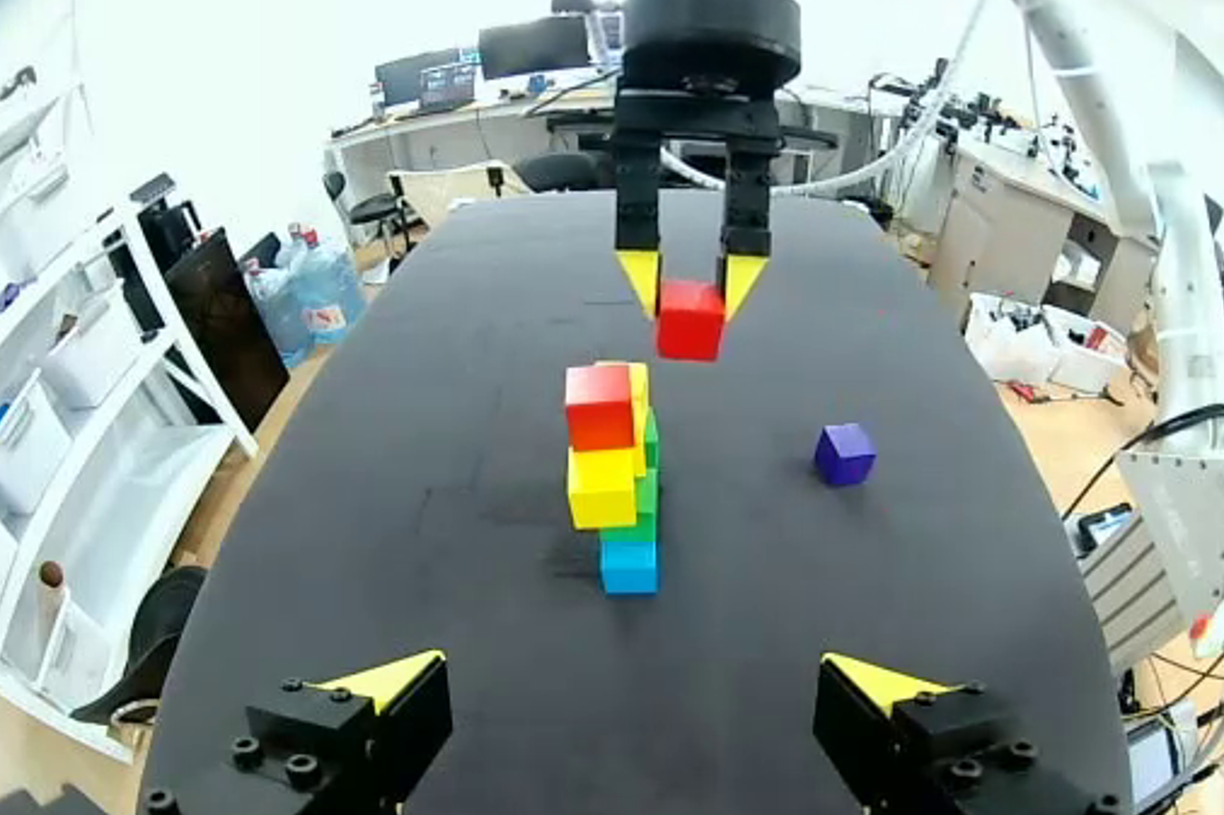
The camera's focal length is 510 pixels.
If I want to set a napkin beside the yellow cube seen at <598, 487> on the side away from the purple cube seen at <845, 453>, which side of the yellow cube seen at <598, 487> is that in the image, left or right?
Left.
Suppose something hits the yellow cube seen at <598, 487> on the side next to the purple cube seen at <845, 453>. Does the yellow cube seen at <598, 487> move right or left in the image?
Left.
